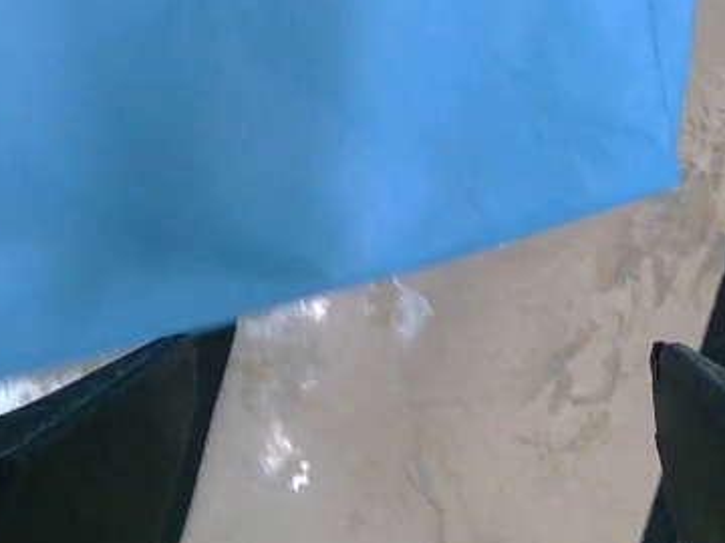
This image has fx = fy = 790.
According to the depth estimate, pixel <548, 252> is 30.2 cm from the camera.
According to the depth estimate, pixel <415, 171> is 24.7 cm from the camera.
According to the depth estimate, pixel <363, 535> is 31.6 cm from the camera.
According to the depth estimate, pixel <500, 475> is 32.6 cm from the camera.
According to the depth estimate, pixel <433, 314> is 29.6 cm from the camera.
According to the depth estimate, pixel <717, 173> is 31.4 cm from the camera.
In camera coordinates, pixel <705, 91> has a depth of 30.1 cm.
